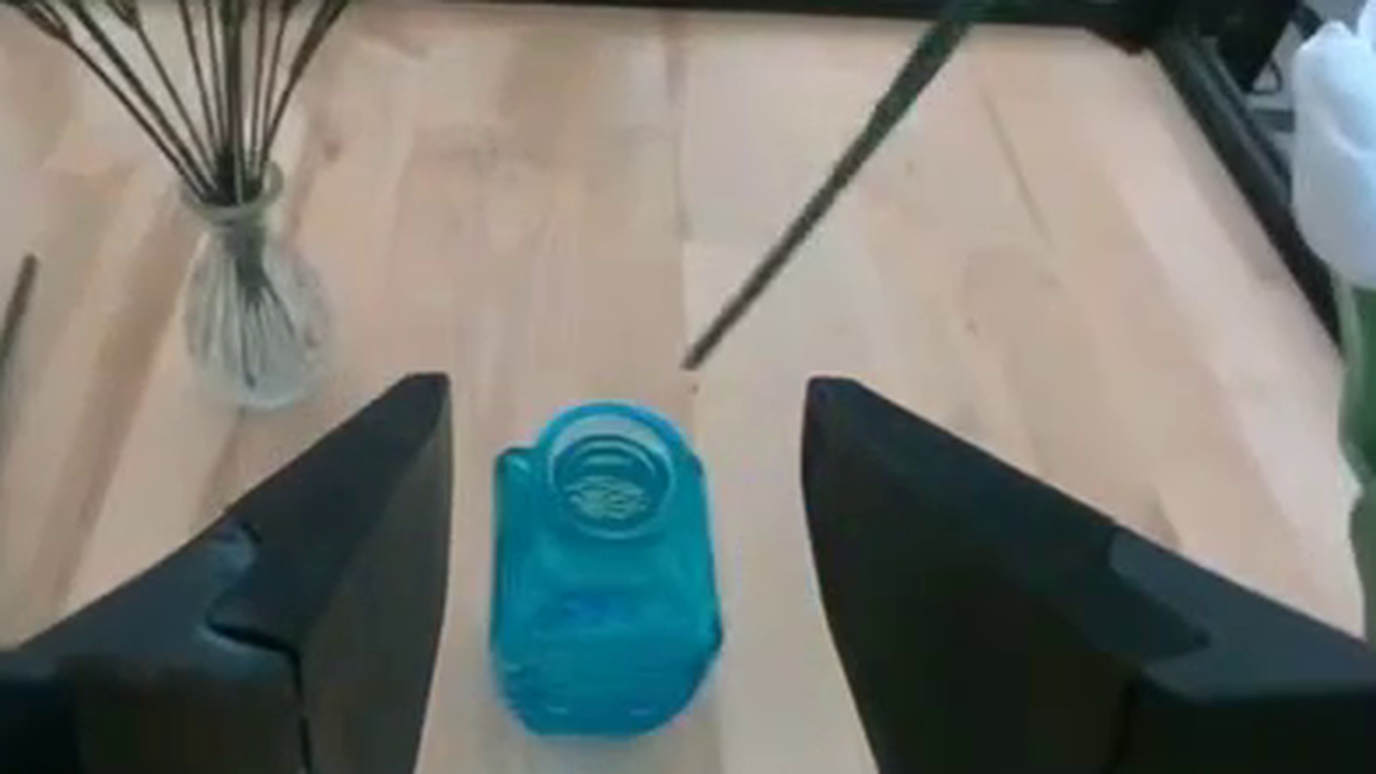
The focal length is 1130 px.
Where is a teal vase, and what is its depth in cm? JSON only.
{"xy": [600, 562], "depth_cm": 31.2}
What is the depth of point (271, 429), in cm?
47.2
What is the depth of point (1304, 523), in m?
0.448
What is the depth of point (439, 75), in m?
0.654
